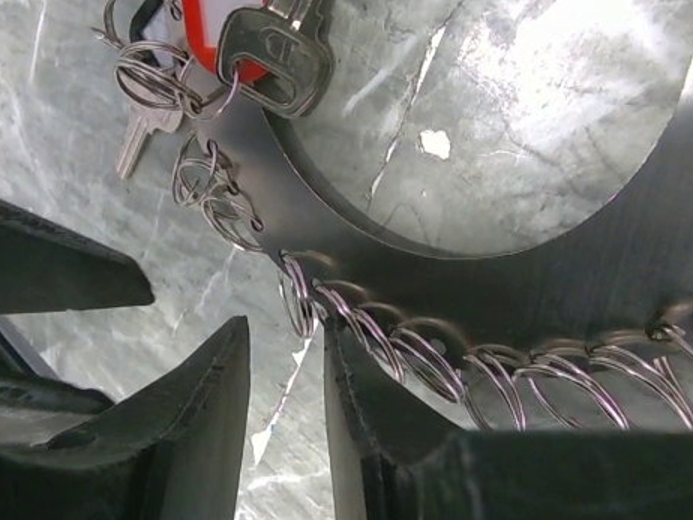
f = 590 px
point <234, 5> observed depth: 12.3 centimetres
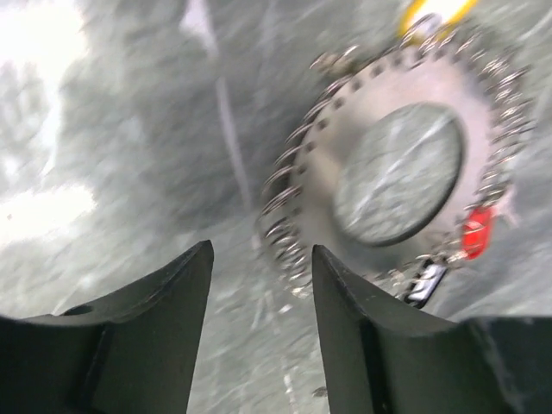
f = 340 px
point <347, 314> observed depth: 7.8 centimetres
